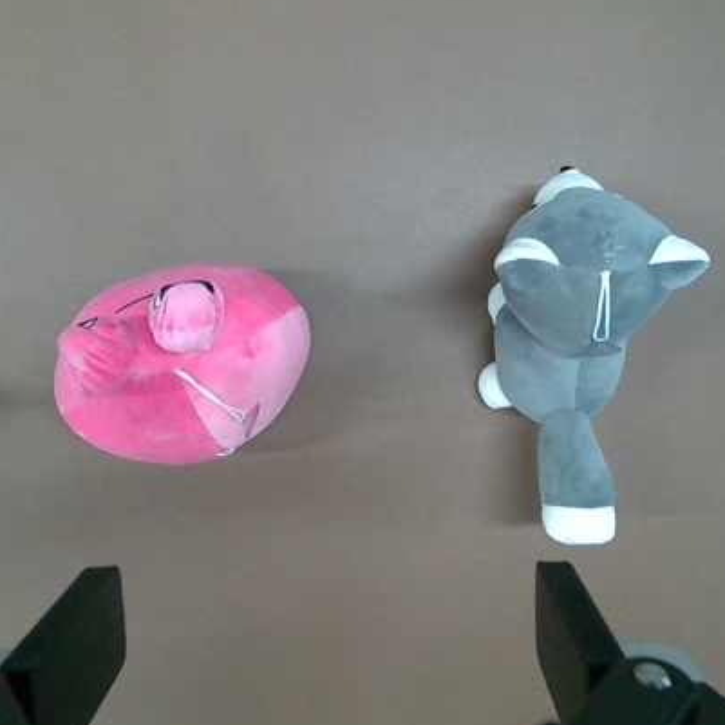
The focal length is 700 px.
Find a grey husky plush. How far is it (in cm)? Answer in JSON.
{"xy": [586, 264], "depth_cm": 45.2}
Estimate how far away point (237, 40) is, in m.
0.59
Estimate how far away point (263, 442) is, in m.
0.61
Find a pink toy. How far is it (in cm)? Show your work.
Position in the image: (181, 362)
Endpoints: (58, 364), (304, 364)
Apparent span = 304 − 58 = 246 px
Physical span ≈ 16.2 cm
Distance = focal length × physical span ÷ apparent span = 700 × 16.2 ÷ 246 = 46.1 cm
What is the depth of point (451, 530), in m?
0.62
